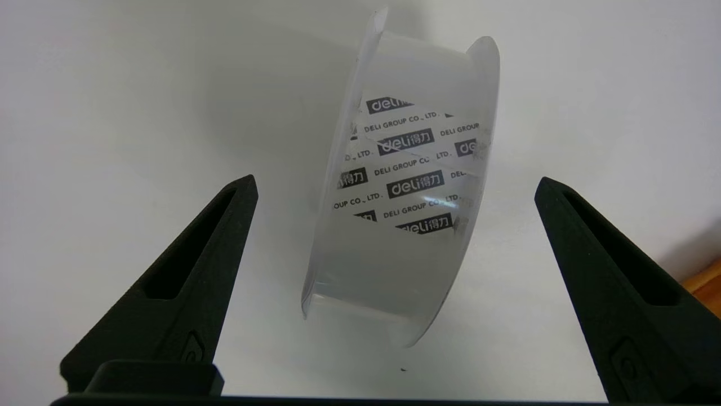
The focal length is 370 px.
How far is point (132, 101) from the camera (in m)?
0.178
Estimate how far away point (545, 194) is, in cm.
11.0
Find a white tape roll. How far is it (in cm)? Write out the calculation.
Location: (414, 130)
Opposite edges: (329, 161), (480, 198)
Size in pixels = sqrt((480 - 329)**2 + (198 - 161)**2) = 155 px
Actual size ~ 3.7 cm
Depth = focal length * actual size / size in pixels = 370 * 3.7 / 155 = 8.8 cm
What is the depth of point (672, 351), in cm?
6.2
